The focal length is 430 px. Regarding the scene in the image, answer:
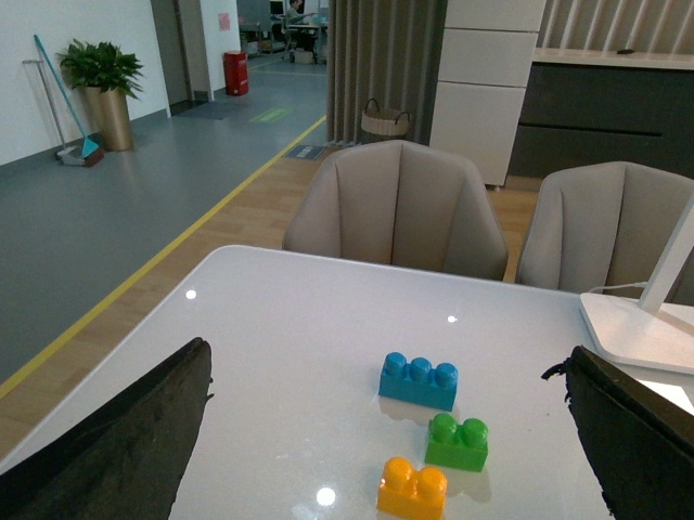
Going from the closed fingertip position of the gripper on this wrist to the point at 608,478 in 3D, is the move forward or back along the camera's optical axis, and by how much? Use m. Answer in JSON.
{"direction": "back", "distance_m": 0.020}

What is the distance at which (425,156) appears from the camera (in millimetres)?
873

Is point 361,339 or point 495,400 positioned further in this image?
point 361,339

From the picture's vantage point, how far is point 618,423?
0.267 feet

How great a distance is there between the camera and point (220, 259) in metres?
0.869

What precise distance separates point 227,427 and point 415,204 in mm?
579

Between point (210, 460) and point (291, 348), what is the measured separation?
205 mm

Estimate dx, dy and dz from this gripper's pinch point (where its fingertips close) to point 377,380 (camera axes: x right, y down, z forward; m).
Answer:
(0.036, 0.137, 0.491)

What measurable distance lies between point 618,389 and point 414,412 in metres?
0.494

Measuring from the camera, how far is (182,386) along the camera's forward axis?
0.084 m

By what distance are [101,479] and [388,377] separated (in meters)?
0.500

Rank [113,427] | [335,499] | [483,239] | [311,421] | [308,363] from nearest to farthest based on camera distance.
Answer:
[113,427] < [335,499] < [311,421] < [308,363] < [483,239]

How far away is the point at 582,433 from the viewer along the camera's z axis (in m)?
0.093

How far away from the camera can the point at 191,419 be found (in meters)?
0.089

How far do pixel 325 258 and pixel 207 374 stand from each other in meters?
0.791

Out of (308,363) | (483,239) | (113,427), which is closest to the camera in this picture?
(113,427)

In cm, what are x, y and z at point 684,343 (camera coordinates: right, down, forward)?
(52.5, 12.2, 66.3)

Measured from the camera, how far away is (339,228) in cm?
95.4

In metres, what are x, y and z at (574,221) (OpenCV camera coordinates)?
(0.463, -0.089, 0.870)

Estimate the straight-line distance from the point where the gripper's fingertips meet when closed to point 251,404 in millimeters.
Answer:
495

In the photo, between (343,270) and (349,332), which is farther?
(343,270)

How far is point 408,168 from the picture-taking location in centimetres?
88.5

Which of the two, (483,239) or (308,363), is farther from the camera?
(483,239)

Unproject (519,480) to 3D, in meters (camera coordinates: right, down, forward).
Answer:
(0.187, 0.231, 0.460)

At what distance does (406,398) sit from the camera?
1.813 ft

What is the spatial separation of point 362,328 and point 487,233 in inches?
13.55

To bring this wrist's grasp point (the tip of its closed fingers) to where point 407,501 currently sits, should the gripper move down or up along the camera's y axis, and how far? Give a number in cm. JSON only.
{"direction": "down", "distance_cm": 20.2}
